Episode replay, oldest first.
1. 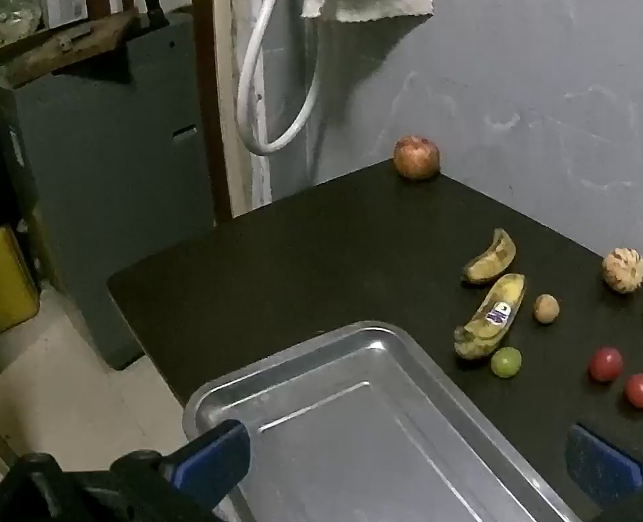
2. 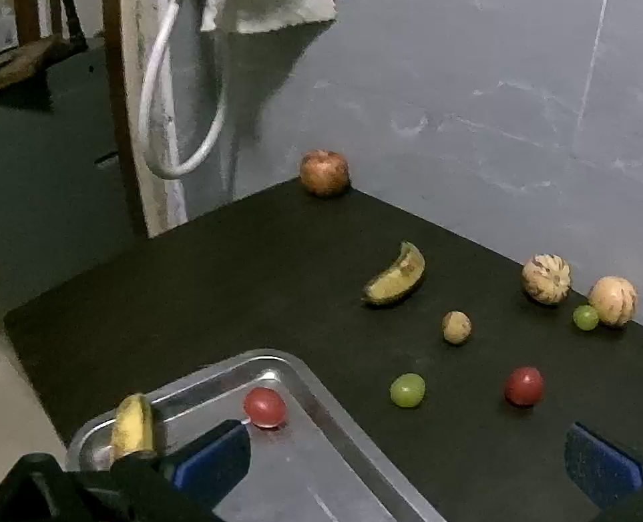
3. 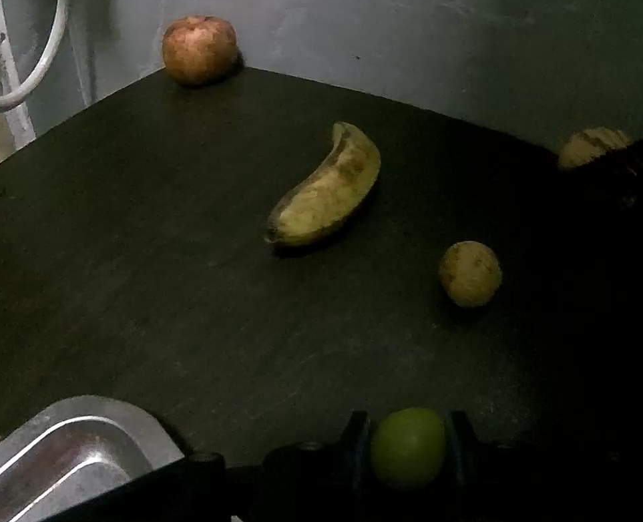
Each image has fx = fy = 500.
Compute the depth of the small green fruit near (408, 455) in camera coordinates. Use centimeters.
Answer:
Around 13.8 cm.
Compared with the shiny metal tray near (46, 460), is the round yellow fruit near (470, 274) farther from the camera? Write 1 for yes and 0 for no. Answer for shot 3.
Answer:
1
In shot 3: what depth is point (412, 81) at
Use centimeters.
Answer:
Estimated at 35.2 cm.
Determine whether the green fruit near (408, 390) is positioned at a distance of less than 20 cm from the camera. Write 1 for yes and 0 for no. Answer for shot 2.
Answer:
0
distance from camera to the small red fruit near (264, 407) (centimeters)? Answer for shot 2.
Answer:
34.7 cm from the camera.
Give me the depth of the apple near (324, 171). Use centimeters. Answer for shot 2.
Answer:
Estimated at 63.9 cm.
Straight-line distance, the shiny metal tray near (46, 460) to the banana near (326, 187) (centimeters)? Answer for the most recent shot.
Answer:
Looks like 17.0 cm.
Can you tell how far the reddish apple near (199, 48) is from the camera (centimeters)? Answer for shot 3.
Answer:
Approximately 37.1 cm.
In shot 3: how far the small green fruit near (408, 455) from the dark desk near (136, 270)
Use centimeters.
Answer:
I'd say 16.5 cm.
